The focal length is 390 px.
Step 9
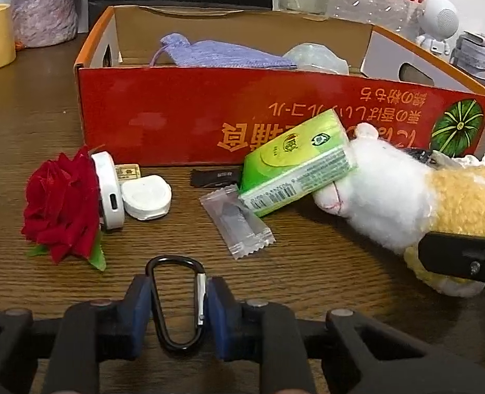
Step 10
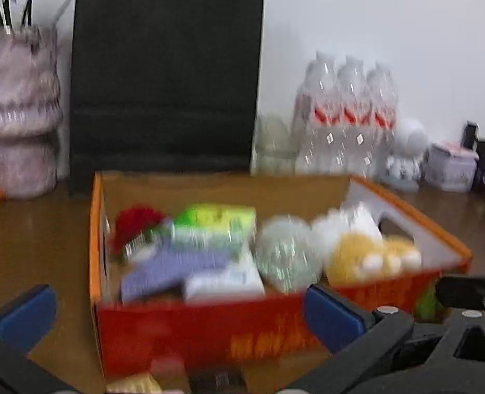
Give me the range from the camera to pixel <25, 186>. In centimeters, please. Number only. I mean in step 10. 48.6
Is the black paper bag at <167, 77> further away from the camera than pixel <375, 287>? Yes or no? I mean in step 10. yes
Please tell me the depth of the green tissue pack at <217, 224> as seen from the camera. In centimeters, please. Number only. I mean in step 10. 32.5
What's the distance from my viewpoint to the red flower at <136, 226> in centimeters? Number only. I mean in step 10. 35.8
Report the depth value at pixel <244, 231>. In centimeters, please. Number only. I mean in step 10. 32.0
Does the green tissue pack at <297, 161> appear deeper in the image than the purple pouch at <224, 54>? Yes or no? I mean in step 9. no
